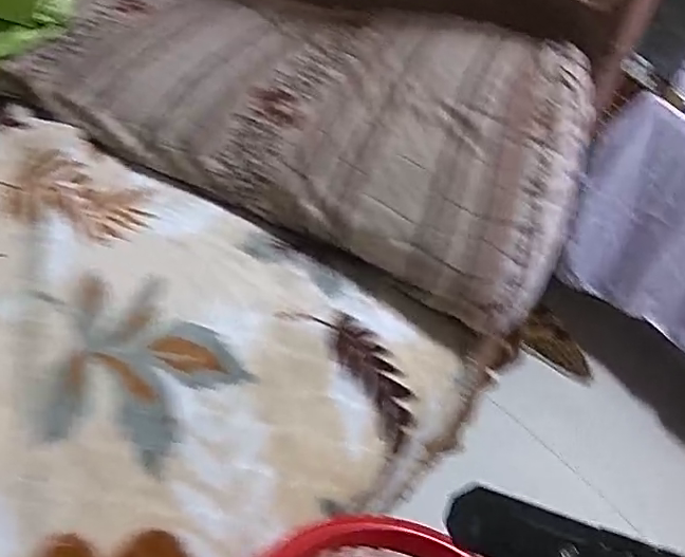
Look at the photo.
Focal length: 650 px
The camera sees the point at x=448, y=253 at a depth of 536 mm.
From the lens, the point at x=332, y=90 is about 630 mm away.
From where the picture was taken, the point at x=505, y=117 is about 582 mm away.
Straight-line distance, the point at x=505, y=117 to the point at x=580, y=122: 85 mm.
